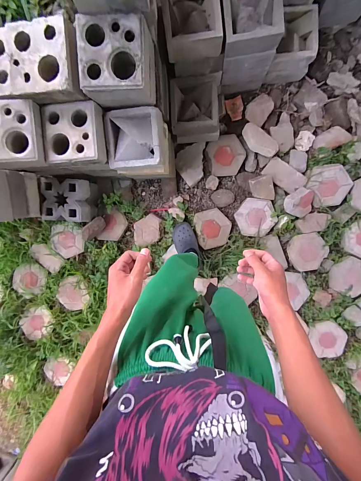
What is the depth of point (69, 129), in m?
0.866
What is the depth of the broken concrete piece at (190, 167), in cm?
130.6
